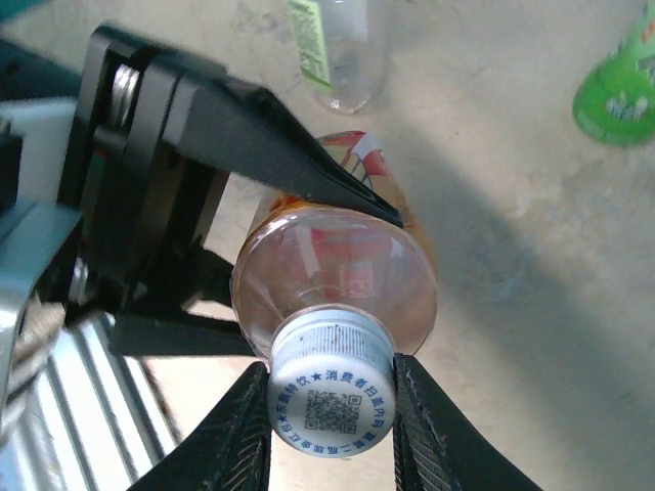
Operator: Suppose someone exchanges the positions of the white cap at [321, 381] and the green bottle at [615, 99]; where would the white cap at [321, 381] sit relative to the green bottle at [615, 99] in the photo, right or left?
Robot: right
Operator: From the camera's perspective, if the gripper moves sideways to knock the green bottle at [615, 99] aside, is the gripper side farthest from the green bottle at [615, 99] its left or right?
Robot: left
Operator: If a second camera were placed far out along the first camera's view direction, facing back at it, which object would it see as closer, the white cap at [321, 381] or the green bottle at [615, 99]?
Robot: the green bottle
